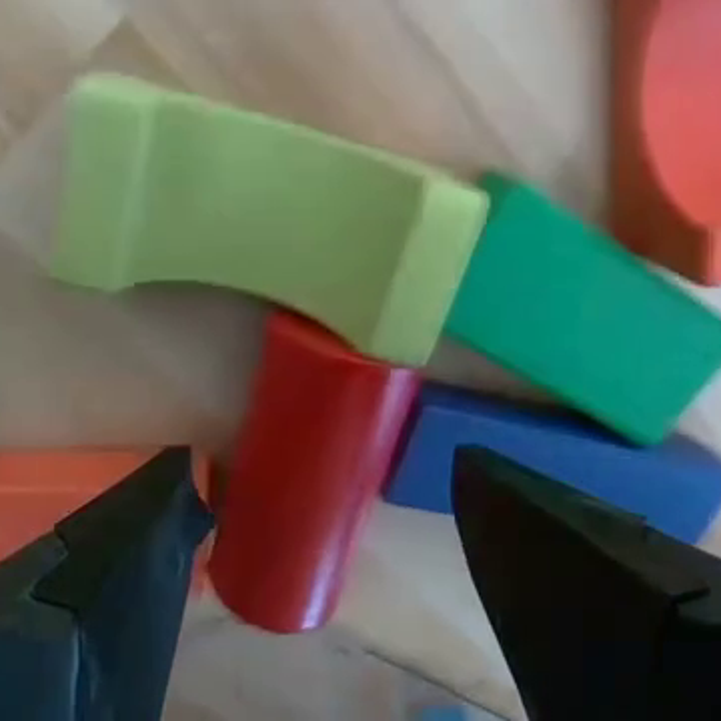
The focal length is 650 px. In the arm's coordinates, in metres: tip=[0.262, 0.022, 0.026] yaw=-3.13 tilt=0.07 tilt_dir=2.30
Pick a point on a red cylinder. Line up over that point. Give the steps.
Red cylinder: pixel (309, 467)
Spot straight below the gripper: (332, 458)
Gap right in the picture ≈ -0.004 m
Gap up in the picture ≈ -0.002 m
Picture right, in the arm's axes = (cos(yaw), sin(yaw)) = (cos(-3.13), sin(-3.13)) = (-1.000, -0.012)
Picture up, in the arm's axes = (-sin(yaw), cos(yaw)) = (0.012, -1.000)
Move = gap right · picture right + gap up · picture up = -0.004 · (-1.000, -0.012) + (-0.002) · (0.012, -1.000) = (0.004, 0.002) m
Goal = tip + move = (0.262, 0.022) + (0.004, 0.002) = (0.266, 0.024) m
Length of the move = √(0.004² + 0.002²) = 0.004 m
Lined up already (within 0.02 m)? 0.004 < 0.02, so yes
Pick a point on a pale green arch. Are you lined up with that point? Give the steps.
Pale green arch: pixel (253, 211)
Spot straight below the gripper: (332, 458)
Gap right in the picture ≈ -0.014 m
Gap up in the picture ≈ 0.042 m
Picture right, in the arm's axes = (cos(yaw), sin(yaw)) = (cos(-3.13), sin(-3.13)) = (-1.000, -0.012)
Picture up, in the arm's axes = (-sin(yaw), cos(yaw)) = (0.012, -1.000)
Move = gap right · picture right + gap up · picture up = -0.014 · (-1.000, -0.012) + 0.042 · (0.012, -1.000) = (0.015, -0.042) m
Goal = tip + move = (0.262, 0.022) + (0.015, -0.042) = (0.277, -0.020) m
Length of the move = √(0.015² + (-0.042)²) = 0.045 m
Lined up (within 0.02 m)? 0.045 ≥ 0.02, so no
